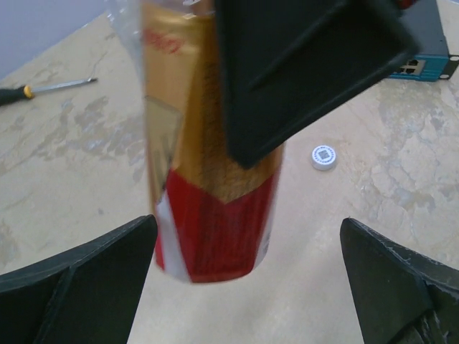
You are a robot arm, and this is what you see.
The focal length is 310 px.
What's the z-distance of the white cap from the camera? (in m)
0.386 metres
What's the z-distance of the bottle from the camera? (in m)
0.137 metres
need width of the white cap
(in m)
0.029 metres
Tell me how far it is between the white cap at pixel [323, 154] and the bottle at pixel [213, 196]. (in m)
0.270 metres
